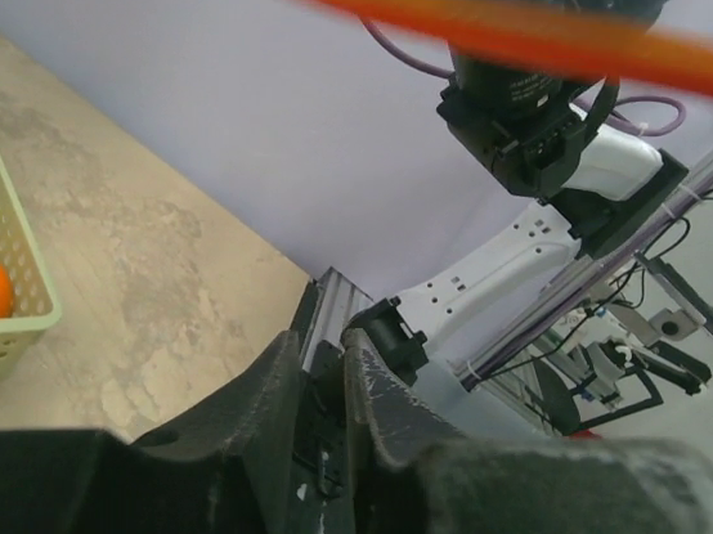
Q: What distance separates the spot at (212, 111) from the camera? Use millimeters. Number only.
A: 735
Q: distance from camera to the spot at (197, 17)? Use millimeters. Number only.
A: 684
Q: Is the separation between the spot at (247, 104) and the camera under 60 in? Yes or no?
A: yes
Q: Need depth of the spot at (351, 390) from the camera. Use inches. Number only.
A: 4.0
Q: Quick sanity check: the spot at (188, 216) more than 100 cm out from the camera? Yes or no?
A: no
